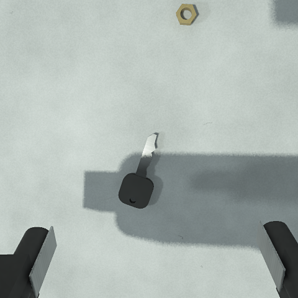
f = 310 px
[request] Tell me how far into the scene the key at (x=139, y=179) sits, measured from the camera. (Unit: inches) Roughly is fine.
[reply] I'd say 7 inches.
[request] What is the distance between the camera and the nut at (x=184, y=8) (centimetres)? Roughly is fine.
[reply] Around 17 centimetres.
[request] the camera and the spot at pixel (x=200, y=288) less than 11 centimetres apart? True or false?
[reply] false
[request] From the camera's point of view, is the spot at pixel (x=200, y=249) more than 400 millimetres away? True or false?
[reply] false
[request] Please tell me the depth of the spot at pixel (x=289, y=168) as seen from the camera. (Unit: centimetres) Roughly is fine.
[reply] I'd say 18 centimetres.
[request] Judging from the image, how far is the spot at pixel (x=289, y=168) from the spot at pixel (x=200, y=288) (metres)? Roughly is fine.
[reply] Close to 0.09 metres.
